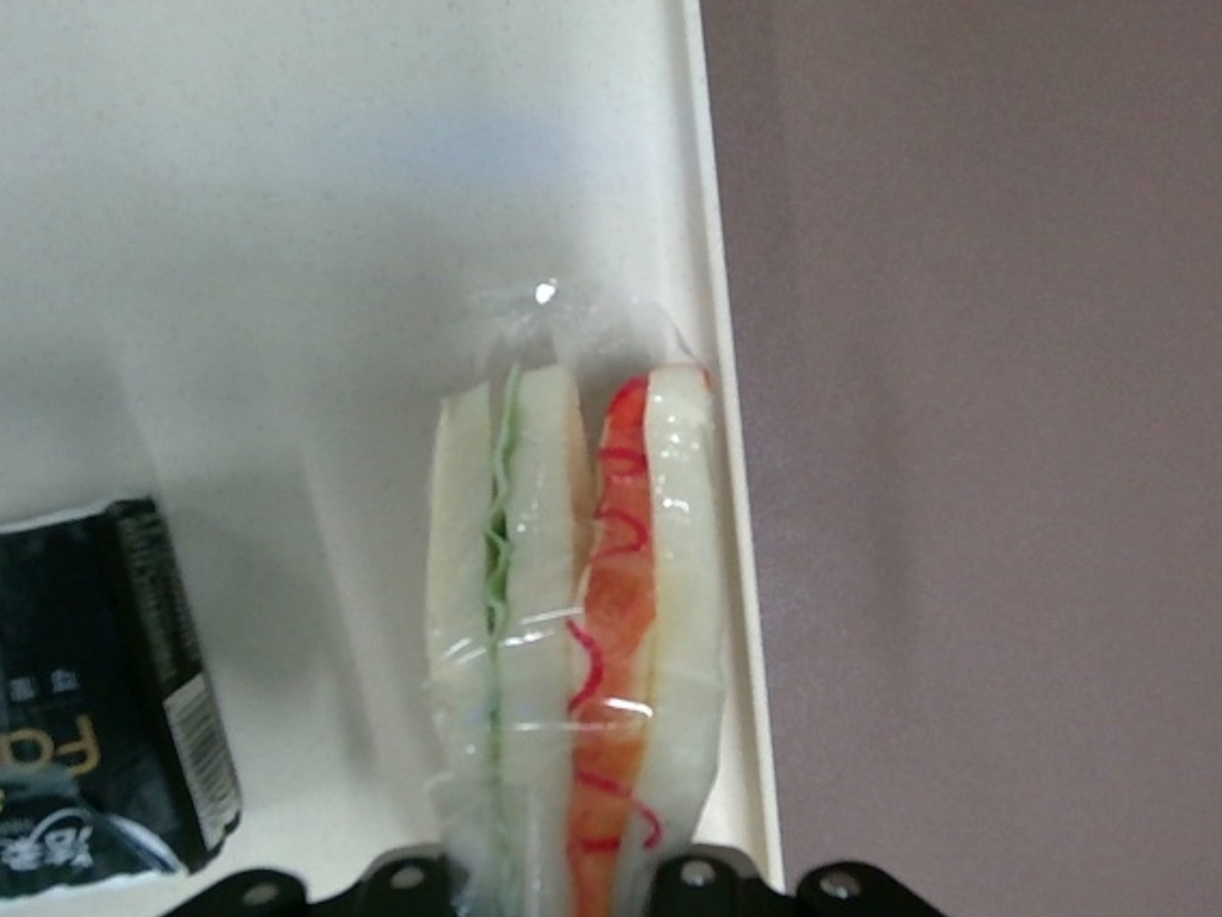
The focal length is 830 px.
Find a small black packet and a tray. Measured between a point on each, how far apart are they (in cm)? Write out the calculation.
Small black packet: at (63, 732), depth ~ 15.2 cm
Tray: at (257, 257), depth ~ 17.1 cm
Gap across the image ~ 9.8 cm
Depth gap = 17.1 - 15.2 = 1.9 cm
Distance = sqrt(gap across the image**2 + depth gap**2) = sqrt(9.8**2 + 1.9**2) = 10.0 cm
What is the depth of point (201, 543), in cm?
17.8
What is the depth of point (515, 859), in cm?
12.2
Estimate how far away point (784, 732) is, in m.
0.198
